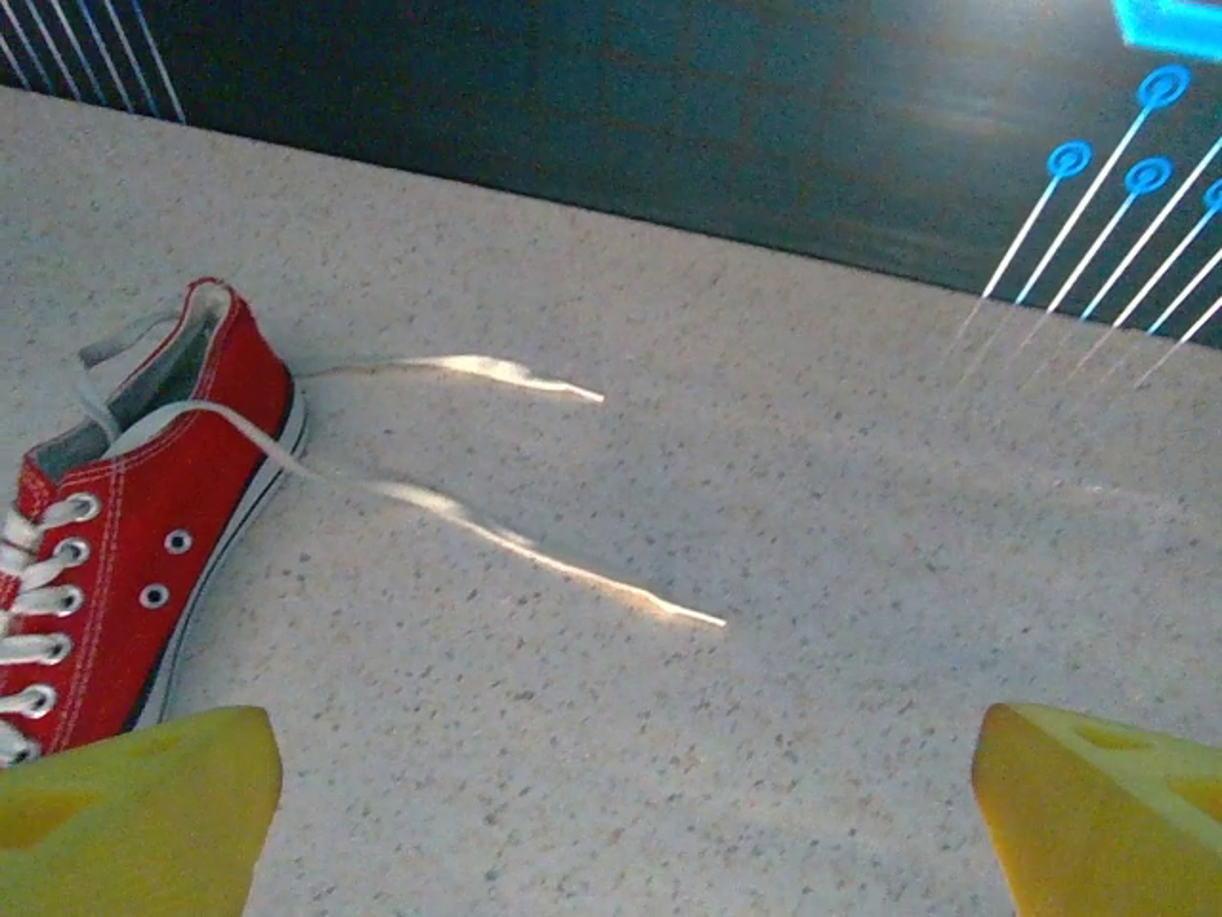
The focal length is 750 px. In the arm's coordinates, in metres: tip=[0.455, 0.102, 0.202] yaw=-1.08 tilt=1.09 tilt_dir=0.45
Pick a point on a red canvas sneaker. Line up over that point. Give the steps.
Red canvas sneaker: at (138, 501)
Where the gripper would land: (577, 906)
Error right in the image ≈ -0.157 m
Error up in the image ≈ 0.115 m
Image right, in the arm's axes = (cos(yaw), sin(yaw)) = (cos(-1.08), sin(-1.08)) = (0.471, -0.882)
Image up, in the arm's axes = (-sin(yaw), cos(yaw)) = (0.882, 0.471)
Move = error right · image right + error up · image up = -0.157 · (0.471, -0.882) + 0.115 · (0.882, 0.471) = (0.027, 0.193) m
Goal = tip + move = (0.455, 0.102) + (0.027, 0.193) = (0.482, 0.295) m
Length of the move = √(0.027² + 0.193²) = 0.195 m
Lined up before the move (within 0.02 m)? 0.195 ≥ 0.02, so no
